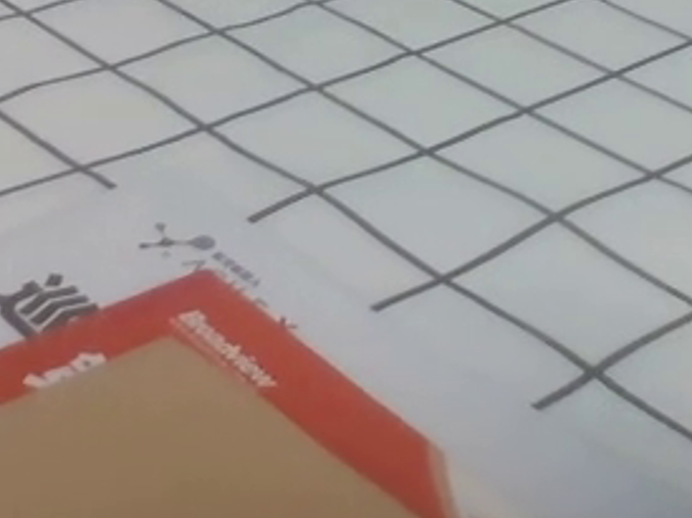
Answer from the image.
Which one is closer to the lens, the spot at pixel 59,54 or the spot at pixel 284,307, in this image?
(1) the spot at pixel 59,54
(2) the spot at pixel 284,307
=> (2)
Where along the depth axis is the spot at pixel 23,246, counting from the camera?
(1) 35cm
(2) 18cm
=> (1)
Tell me how far into the scene the spot at pixel 198,499 sits, measured from the camera.
(1) 25cm
(2) 45cm
=> (1)
Compare the depth of the spot at pixel 46,34 and the spot at pixel 26,216. Which is farther?
(1) the spot at pixel 46,34
(2) the spot at pixel 26,216
=> (1)
